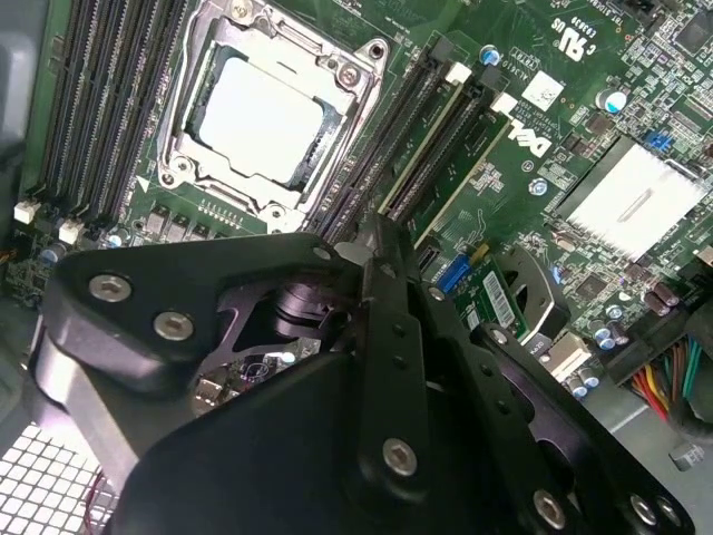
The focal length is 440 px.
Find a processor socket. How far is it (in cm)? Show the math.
Position in the image: (262, 117)
Edges: (176, 89), (351, 143)
Apparent size = √((351 − 176)² + (143 − 89)²) = 183 px
True size ≈ 7.5 cm
Distance = focal length × true size ÷ apparent size = 440 × 7.5 ÷ 183 = 18.0 cm
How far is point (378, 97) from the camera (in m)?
0.181
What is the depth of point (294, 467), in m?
0.063
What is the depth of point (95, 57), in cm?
17.6
